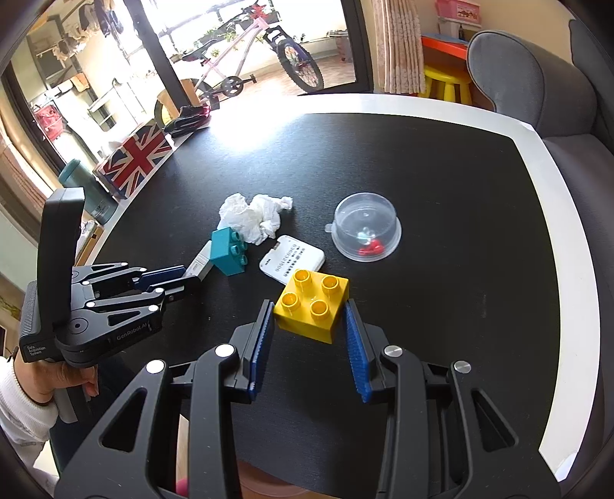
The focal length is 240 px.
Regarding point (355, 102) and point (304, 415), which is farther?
point (355, 102)

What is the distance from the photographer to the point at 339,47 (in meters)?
1.751

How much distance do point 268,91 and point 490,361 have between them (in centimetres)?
169.8

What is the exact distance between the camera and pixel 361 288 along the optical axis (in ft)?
0.579

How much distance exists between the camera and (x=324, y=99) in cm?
38.3

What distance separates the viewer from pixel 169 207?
309 millimetres

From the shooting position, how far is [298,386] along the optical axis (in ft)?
0.479

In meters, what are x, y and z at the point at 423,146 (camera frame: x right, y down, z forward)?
(0.148, -0.129, 0.251)

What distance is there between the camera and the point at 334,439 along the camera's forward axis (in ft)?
0.391

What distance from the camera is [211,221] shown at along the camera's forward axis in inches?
10.31

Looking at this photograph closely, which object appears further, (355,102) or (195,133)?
(195,133)

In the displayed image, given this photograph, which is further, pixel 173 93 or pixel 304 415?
pixel 173 93

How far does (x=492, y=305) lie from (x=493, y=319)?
1.2cm

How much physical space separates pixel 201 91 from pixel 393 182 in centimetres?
159.6

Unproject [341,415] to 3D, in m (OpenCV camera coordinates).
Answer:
(0.024, 0.111, 0.128)

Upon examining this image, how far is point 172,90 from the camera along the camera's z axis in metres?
0.925

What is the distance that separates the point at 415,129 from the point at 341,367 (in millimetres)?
305

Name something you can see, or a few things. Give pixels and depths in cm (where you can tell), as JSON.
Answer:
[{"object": "yellow brick", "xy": [313, 298], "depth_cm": 11.8}, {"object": "teal bottle", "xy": [93, 190]}]
